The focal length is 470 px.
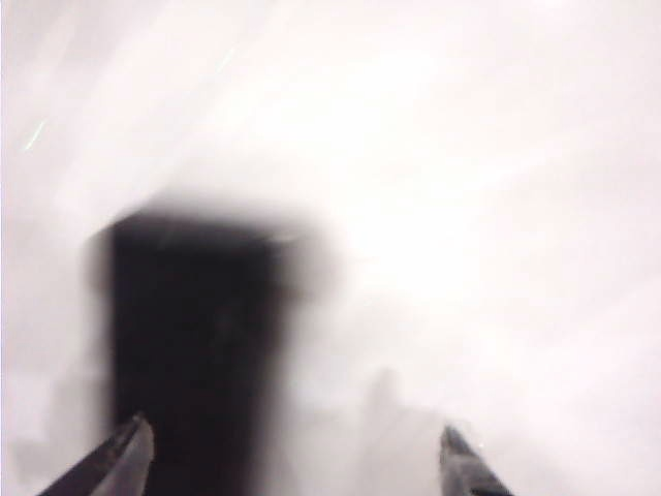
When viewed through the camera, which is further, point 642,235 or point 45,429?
point 45,429

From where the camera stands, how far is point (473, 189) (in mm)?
144

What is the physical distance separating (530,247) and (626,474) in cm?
9.4

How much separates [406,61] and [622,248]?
8.5 cm

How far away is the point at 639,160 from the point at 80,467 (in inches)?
5.98

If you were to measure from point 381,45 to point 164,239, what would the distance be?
98 millimetres

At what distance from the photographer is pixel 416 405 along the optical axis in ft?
0.568

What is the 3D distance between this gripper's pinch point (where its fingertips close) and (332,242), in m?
0.073

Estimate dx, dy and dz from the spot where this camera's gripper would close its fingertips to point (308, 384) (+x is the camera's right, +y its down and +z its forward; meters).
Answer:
(-0.002, 0.015, 0.082)

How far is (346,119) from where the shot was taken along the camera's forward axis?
14.3 cm

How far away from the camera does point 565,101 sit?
0.131 meters

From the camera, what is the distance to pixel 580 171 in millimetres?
137

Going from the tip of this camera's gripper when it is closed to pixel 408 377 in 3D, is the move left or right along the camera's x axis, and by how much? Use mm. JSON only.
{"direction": "right", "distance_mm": 35}

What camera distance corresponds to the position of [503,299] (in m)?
0.154

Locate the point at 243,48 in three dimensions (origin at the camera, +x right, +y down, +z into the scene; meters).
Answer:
(-0.028, -0.059, 0.141)

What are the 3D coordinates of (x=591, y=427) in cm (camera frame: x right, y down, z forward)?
(8.8, 6.3, 16.4)

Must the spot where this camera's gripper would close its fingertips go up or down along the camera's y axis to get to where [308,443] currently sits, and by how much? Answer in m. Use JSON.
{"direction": "down", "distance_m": 0.041}

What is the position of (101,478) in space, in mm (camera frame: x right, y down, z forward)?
(-38, 37, 76)

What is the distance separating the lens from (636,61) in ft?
0.409

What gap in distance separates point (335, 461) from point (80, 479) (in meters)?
0.128

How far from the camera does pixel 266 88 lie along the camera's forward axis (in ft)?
0.473

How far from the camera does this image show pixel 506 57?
130 millimetres

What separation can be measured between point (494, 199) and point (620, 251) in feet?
0.133
